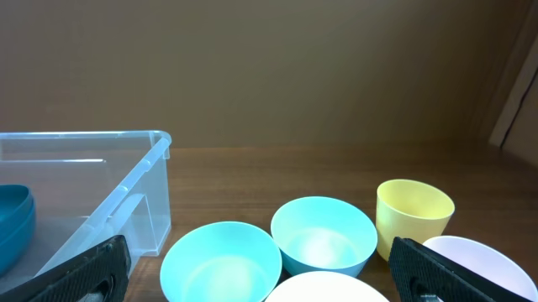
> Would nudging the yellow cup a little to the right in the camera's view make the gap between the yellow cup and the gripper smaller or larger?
larger
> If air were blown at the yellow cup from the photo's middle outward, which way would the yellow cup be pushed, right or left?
right
